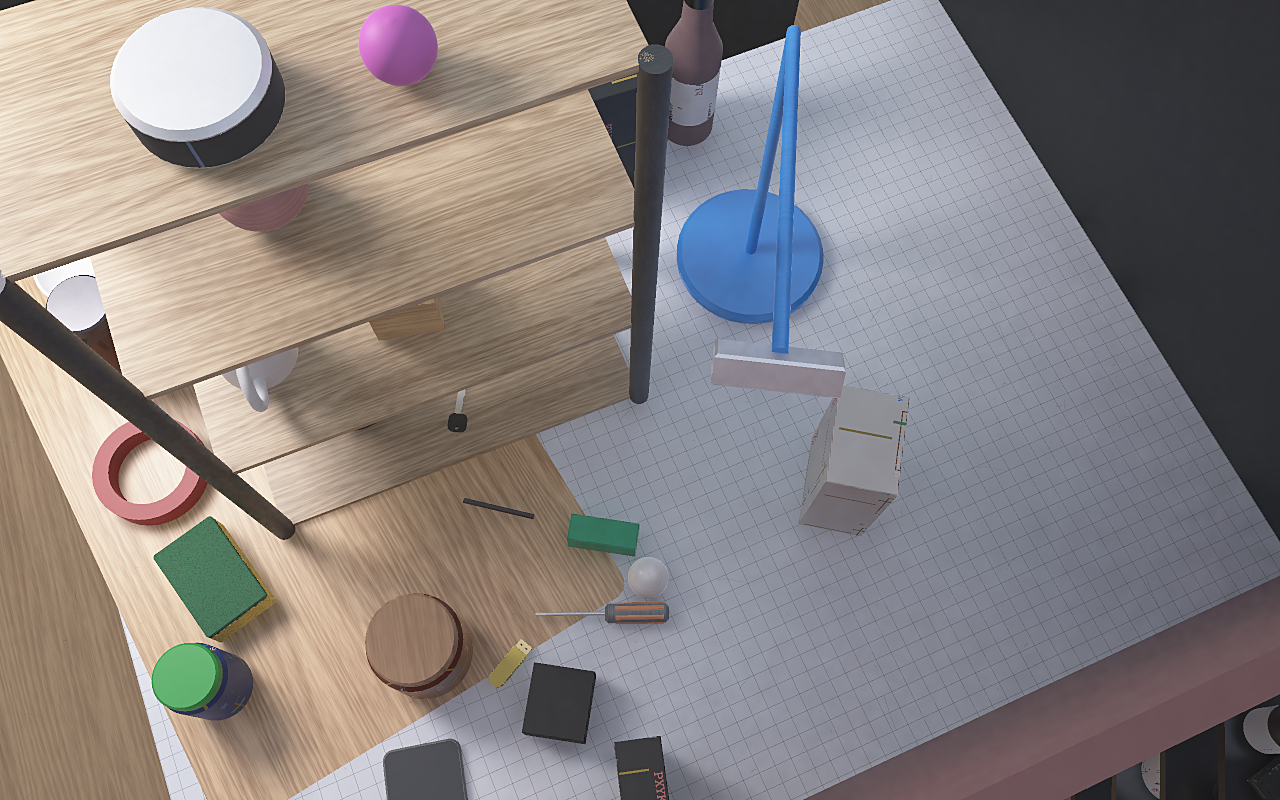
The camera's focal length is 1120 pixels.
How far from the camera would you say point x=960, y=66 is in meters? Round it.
Approx. 1.32 m
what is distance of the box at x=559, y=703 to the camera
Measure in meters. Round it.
Approx. 1.03 m
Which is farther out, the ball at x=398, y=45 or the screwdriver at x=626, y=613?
The screwdriver
